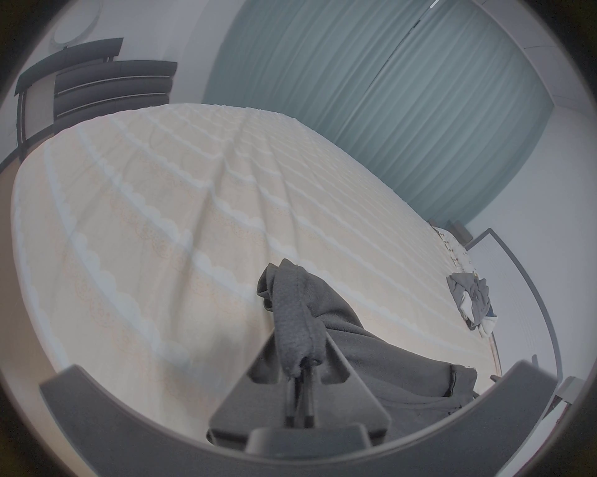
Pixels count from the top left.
- For my depth test, please say which of the spot at pixel x=389, y=136 and the spot at pixel x=280, y=122 is the farther object.
A. the spot at pixel x=280, y=122 B. the spot at pixel x=389, y=136
- B
- what depth is the spot at pixel x=207, y=335 at
A. 4.0in B. 2.5in C. 1.6in D. 6.5in
- A
- Judging from the image, how far is the spot at pixel x=280, y=122 from the spot at pixel x=389, y=136?
A. 41.4in B. 27.7in C. 61.9in D. 92.6in
- A
- The spot at pixel x=314, y=246 is how far from the camera?
A. 19.5in B. 8.9in
- B
- In this picture, how far from the camera is the spot at pixel x=174, y=288?
A. 10.0in B. 6.4in C. 4.2in D. 2.7in
- C
